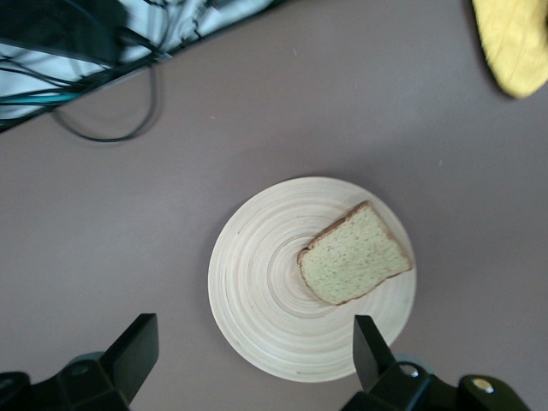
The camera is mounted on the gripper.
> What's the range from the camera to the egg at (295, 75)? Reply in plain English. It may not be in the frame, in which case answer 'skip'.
skip
> How much is the distance from pixel (331, 124) to pixel (40, 312)? Reply in plain English.
Between pixel (331, 124) and pixel (40, 312), the distance is 519mm.
> Is distance camera to pixel (298, 365) smaller than 300mm? True or false?
false
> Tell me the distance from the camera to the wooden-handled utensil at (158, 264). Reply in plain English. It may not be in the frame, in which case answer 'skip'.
skip
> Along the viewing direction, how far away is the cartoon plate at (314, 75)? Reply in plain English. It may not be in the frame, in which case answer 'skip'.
skip
